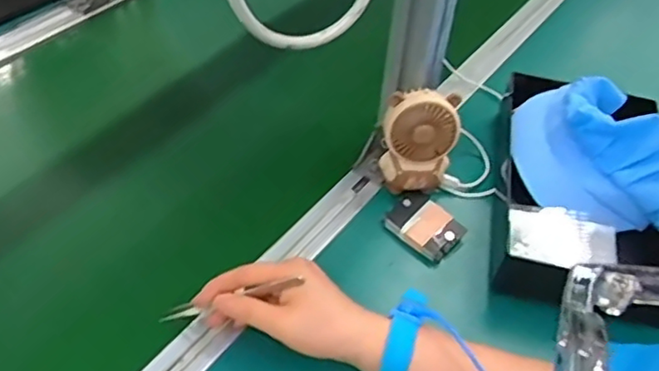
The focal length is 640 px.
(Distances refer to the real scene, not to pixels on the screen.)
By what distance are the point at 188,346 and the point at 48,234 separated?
0.326 metres

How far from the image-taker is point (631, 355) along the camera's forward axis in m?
0.433

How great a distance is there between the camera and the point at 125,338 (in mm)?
778

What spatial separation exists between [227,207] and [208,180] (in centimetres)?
4.0

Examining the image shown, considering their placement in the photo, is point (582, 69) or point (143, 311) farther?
point (582, 69)

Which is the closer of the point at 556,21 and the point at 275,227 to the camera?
the point at 275,227

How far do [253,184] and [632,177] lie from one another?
418 mm

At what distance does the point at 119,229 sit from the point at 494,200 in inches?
17.35

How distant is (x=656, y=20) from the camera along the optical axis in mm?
818

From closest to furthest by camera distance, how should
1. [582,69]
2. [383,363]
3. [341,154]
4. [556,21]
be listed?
[383,363] < [341,154] < [556,21] < [582,69]

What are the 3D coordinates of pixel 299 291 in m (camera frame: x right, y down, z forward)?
(-0.023, 0.082, 0.496)

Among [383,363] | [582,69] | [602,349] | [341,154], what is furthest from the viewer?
[582,69]

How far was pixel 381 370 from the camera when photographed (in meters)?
0.499

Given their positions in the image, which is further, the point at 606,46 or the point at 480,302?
the point at 606,46

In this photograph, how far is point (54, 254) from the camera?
0.761m

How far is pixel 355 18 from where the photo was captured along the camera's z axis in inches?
14.68

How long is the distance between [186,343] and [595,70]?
0.778m

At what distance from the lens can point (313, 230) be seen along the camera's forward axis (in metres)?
0.646

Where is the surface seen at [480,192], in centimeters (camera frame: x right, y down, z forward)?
(15.8, 0.7, 65.8)

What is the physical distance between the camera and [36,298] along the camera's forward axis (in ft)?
2.475

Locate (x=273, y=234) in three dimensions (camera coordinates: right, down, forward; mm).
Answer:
(-68, 61, 788)

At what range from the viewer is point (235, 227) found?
0.783 m

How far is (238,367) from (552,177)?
1.187 feet
